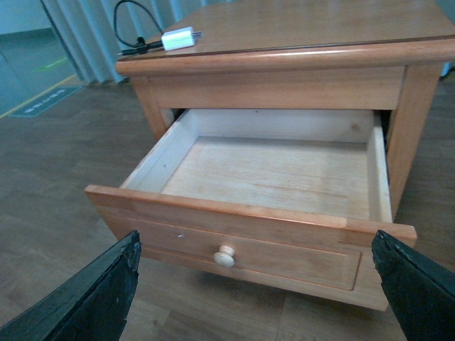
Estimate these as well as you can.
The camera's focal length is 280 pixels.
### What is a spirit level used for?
It is used to check whether a surface is perfectly horizontal or vertical.

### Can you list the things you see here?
Wooden table, drawer, white device with a black cable, gripper fingers, floor, curtain

### how much distance between gripper fingers and the drawer at pixel [248, 237]
Reply in plain English.
Distance from the fingertips to the drawer at pixel [248, 237]: 22.0 cm.

### Please report the distance between the lens and the charger at pixel [177, 38]. Use a full sentence.
Seen from the camera, the charger at pixel [177, 38] lies at a depth of 44.6 cm.

### In the camera on the hand, the charger at pixel [177, 38] is how much up or down from the gripper center line? Use a full sentence.
Viewed through the wrist-mounted camera, the charger at pixel [177, 38] is displaced vertically from the gripper's boresight by 3.2 cm up.

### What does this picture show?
It shows a gripper in front of a wooden table whose empty drawer has been pulled open.

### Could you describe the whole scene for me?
A wooden table with an empty drawer pulled open stands on a wood-look floor. A small white device with a black cable sits on the tabletop, and a pale curtain hangs in the background. Two dark gripper fingers reach in from the bottom corners.

